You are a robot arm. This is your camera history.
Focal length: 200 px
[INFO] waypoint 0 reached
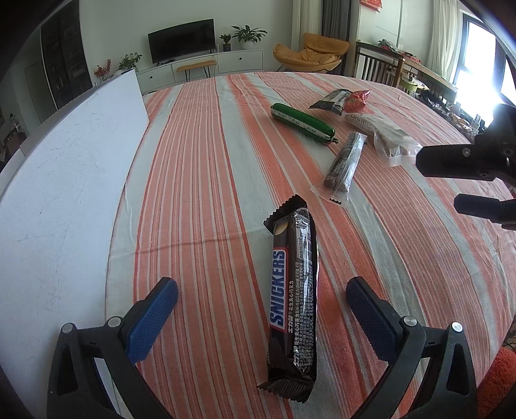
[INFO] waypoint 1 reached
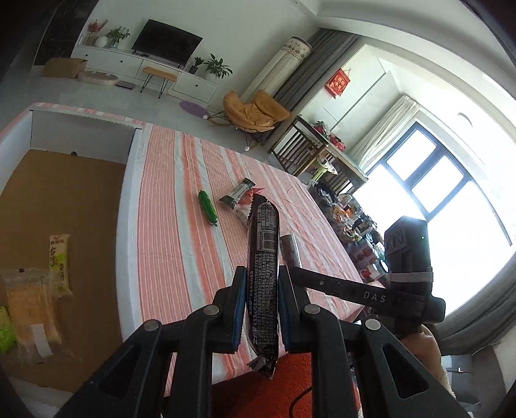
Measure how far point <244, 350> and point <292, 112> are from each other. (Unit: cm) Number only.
280.7

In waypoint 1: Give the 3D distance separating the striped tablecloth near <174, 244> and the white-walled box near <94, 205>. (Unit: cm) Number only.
17.6

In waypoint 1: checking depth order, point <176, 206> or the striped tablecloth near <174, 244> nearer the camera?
striped tablecloth near <174, 244>

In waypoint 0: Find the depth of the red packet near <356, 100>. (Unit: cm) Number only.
24.2

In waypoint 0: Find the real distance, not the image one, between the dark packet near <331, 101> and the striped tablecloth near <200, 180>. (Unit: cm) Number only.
21.1

